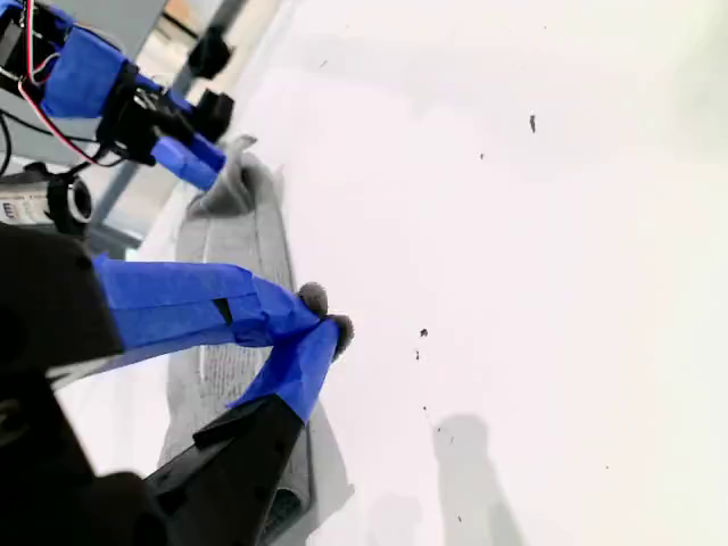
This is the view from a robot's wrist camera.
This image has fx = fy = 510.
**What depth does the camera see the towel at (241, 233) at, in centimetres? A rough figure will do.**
33

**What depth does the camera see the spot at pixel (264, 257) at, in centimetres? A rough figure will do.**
30

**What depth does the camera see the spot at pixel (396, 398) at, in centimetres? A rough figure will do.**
18

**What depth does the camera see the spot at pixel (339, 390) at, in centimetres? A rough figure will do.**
20

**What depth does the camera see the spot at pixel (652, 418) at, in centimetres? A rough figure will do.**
11

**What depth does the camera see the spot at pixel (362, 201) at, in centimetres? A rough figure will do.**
24

